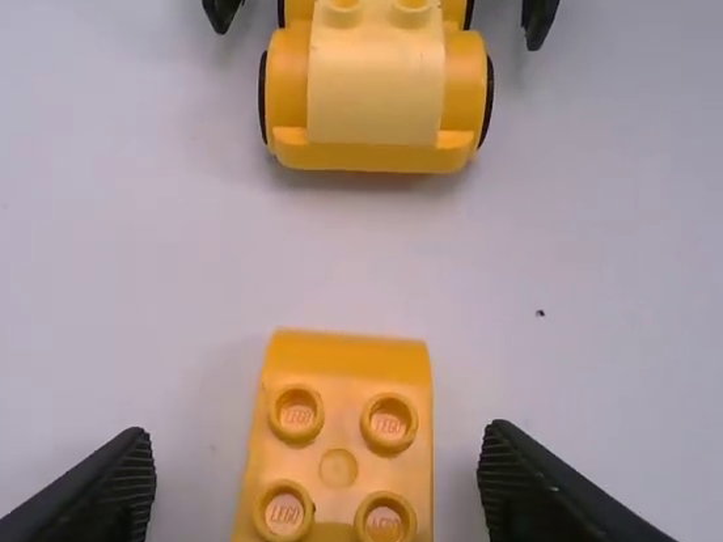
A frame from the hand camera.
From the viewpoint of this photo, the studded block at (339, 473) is 83 millimetres away.
